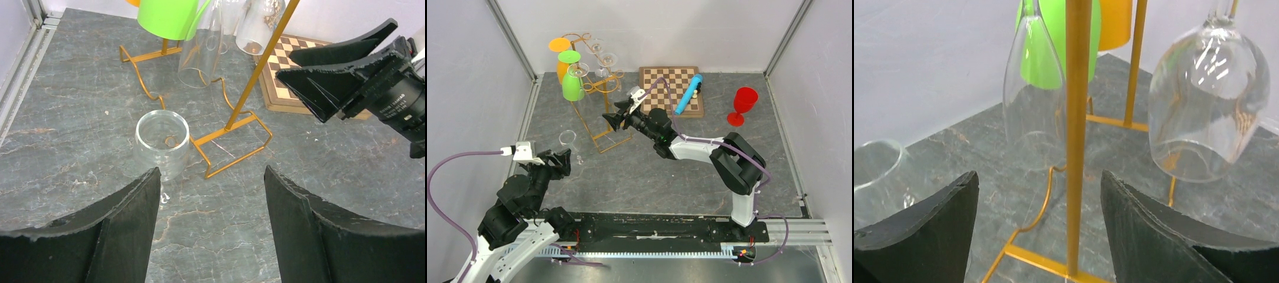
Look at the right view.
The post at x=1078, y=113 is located 4cm from the end effector's fingertips.
